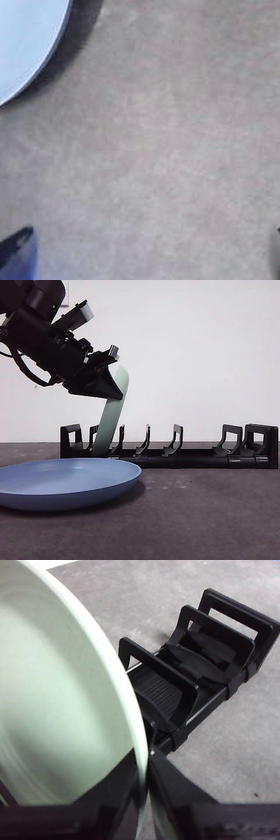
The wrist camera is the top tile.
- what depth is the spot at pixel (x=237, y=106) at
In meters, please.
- Maybe 0.317 m.
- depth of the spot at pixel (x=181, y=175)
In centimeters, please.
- 32.9 cm from the camera.
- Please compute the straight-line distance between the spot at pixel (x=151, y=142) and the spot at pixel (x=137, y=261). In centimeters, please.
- Roughly 7.8 cm.
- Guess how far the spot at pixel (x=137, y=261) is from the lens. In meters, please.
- I'd say 0.338 m.
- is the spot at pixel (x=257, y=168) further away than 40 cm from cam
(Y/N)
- N
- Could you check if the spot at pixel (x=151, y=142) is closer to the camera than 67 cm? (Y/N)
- Y
